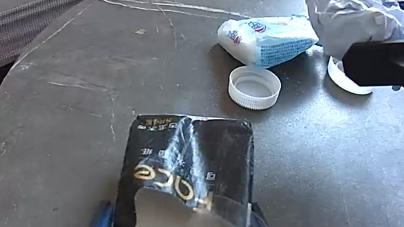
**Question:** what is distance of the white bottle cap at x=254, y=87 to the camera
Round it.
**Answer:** It's roughly 19 centimeters from the lens.

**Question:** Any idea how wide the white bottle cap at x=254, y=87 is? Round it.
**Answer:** 3 centimeters, roughly.

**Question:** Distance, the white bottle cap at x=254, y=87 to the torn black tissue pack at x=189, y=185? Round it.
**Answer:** My estimate is 11 centimeters.

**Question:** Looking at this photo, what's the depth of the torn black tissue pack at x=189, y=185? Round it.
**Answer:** The camera is 11 centimeters from the torn black tissue pack at x=189, y=185.

